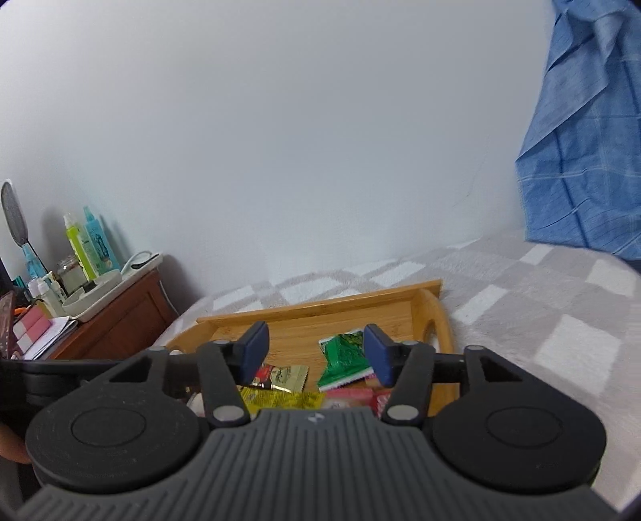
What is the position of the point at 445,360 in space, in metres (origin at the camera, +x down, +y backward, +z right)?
(0.034, -0.088, 0.042)

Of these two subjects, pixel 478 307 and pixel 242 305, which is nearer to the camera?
pixel 478 307

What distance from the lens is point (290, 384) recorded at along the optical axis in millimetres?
282

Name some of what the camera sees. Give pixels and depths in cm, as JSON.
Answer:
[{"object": "bamboo tray", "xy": [321, 307], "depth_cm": 39.7}, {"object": "green packet", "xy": [343, 357], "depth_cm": 26.8}, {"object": "yellow packet", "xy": [281, 399], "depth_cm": 25.5}, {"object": "wooden nightstand", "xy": [120, 317], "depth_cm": 50.7}]

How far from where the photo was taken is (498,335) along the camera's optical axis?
0.261m

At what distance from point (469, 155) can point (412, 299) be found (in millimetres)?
319

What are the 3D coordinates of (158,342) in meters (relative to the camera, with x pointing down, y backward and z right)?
(0.176, -0.531, -0.324)

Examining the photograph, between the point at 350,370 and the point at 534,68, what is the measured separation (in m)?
0.613

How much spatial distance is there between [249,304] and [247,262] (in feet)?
0.512

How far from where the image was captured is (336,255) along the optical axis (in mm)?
619

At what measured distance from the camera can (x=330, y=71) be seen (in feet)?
1.541

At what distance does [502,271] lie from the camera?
0.370 m

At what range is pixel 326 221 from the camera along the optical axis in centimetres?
59.3

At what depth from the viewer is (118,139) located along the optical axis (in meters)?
0.595

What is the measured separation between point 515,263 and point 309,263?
1.336ft

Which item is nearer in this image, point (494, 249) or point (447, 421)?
point (447, 421)

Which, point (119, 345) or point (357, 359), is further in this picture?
point (119, 345)

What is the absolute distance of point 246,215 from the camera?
62.0 centimetres
